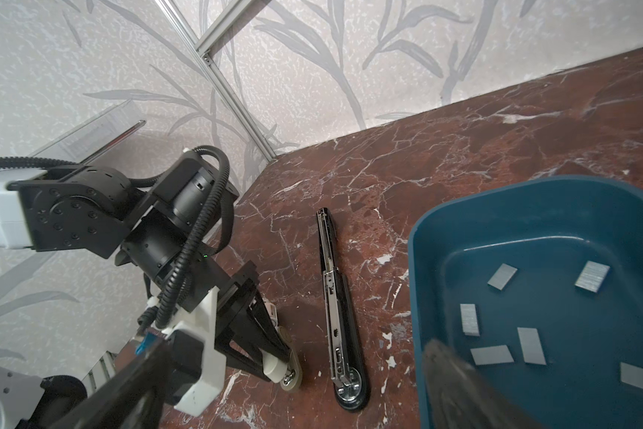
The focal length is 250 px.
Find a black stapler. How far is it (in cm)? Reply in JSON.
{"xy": [349, 330], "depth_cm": 29.0}
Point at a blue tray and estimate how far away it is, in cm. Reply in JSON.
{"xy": [506, 213], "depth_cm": 25.5}
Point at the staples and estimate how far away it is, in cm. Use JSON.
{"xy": [531, 345], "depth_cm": 20.2}
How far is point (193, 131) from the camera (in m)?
0.795
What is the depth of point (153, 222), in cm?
26.0
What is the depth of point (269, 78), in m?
0.753
